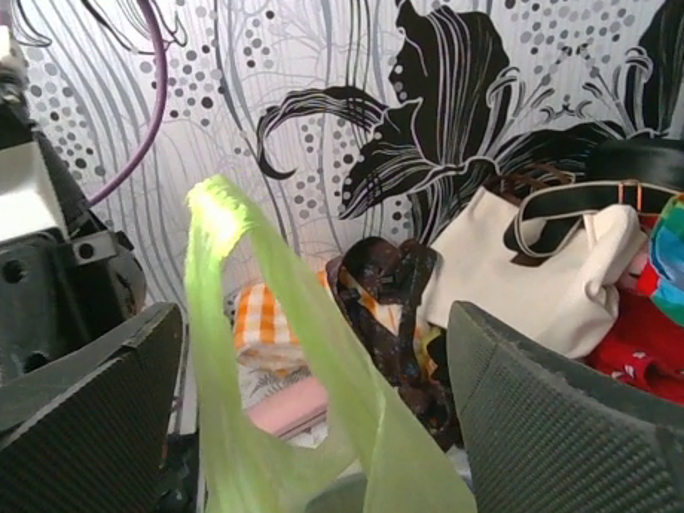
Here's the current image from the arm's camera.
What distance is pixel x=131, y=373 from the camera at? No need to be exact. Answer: Around 11 cm
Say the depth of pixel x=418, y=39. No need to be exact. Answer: Around 72 cm
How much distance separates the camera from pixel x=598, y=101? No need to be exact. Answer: Around 82 cm
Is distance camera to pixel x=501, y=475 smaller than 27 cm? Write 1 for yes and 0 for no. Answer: 1
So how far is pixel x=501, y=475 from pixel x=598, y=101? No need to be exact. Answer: Around 82 cm
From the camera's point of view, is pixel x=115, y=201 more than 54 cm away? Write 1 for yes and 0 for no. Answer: 1
